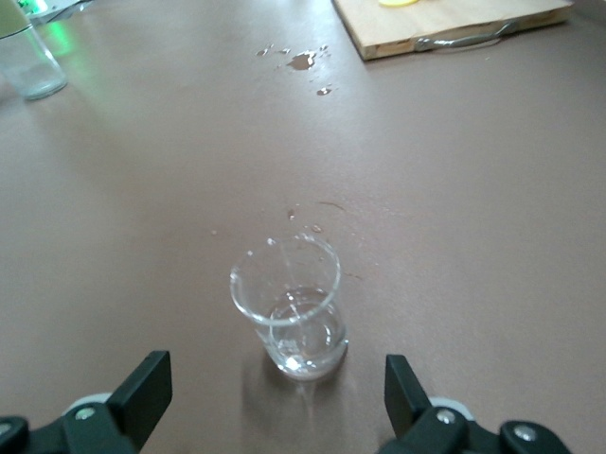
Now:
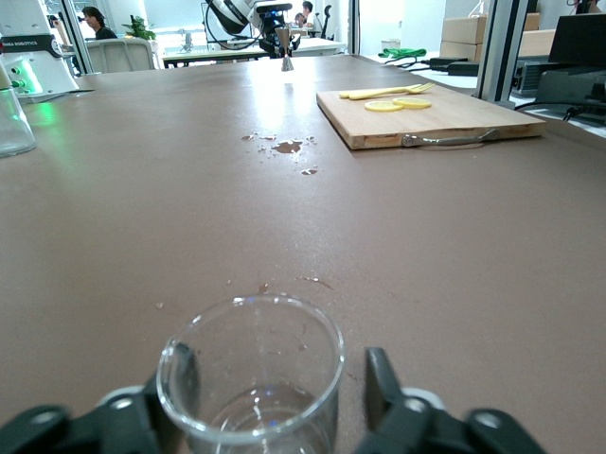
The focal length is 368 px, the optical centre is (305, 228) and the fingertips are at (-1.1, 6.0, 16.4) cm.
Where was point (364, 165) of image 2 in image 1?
[376, 79]
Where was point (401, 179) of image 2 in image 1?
[412, 92]
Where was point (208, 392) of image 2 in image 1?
[261, 294]
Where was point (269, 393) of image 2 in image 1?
[298, 293]
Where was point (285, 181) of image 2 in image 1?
[302, 103]
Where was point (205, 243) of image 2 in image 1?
[240, 175]
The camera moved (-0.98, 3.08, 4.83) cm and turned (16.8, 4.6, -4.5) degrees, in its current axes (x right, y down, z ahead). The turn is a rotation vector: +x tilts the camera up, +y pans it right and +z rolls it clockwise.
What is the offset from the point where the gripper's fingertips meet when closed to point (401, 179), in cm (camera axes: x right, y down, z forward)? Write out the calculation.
In image 1: (412, 92)
Lens distortion: small
Without the rotation = (412, 92) rotated by (-16.8, -4.6, 4.5) degrees = (381, 214)
Parallax in y = 214 - 179 = 35 px
Pixels from centre = 214 - 228 = -14 px
Depth = (focal length * move down - pixels from centre * move ahead) / parallax = (368 * 3.08 - (-14) * 4.83) / 35 = (1133.44 - (-67.62)) / 35 = 1201.06 / 35 = 34.3 cm
Right of the camera = (x - centre x) * depth / focal length = (401 - 305) * 34.3 / 368 = 8.9 cm
Down from the camera = (y - centre y) * depth / focal length = (179 - 228) * 34.3 / 368 = -4.6 cm
Offset = (right, down, depth) - fingertips = (8.9, -4.6, 34.3) - (-1.1, 6.0, 16.4) = (10.0, -10.6, 17.9) cm
Would closing now pinch that exact spot? no
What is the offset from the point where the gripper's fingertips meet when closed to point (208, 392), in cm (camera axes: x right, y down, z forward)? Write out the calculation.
In image 1: (261, 294)
Lens distortion: small, but the shift is too small to rely on once the turn is undone
Depth: about 15.0 cm
Right of the camera = (x - centre x) * depth / focal length = (208 - 305) * 15.0 / 368 = -4.0 cm
Down from the camera = (y - centre y) * depth / focal length = (392 - 228) * 15.0 / 368 = 6.7 cm
Offset = (right, down, depth) - fingertips = (-4.0, 6.7, 15.0) - (-1.1, 6.0, 16.4) = (-2.9, 0.7, -1.4) cm
Would closing now pinch that exact spot? maybe
